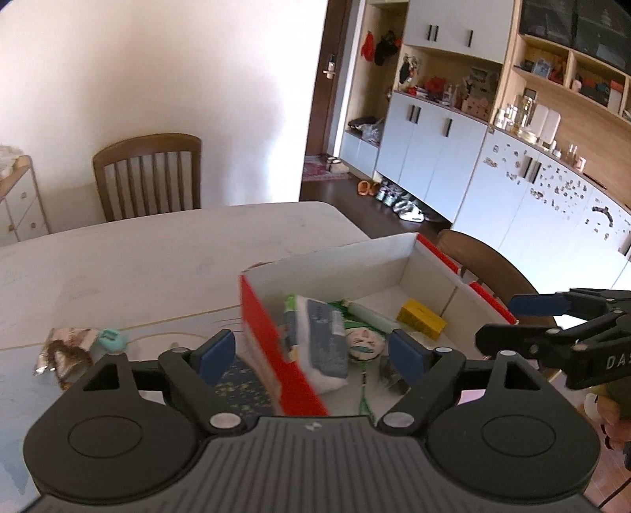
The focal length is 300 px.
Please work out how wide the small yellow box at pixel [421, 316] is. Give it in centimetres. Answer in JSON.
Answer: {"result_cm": 3.9}
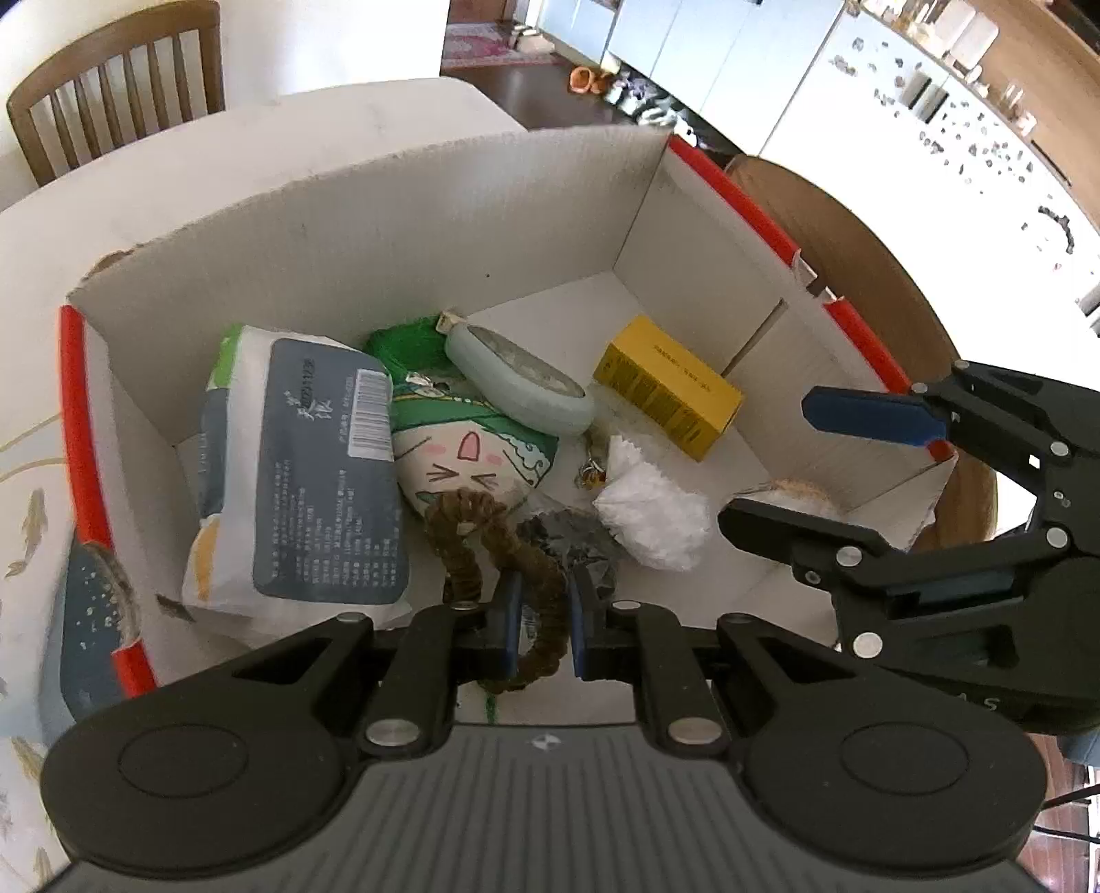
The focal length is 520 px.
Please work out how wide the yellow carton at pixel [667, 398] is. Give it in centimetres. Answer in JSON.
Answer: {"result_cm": 3.9}
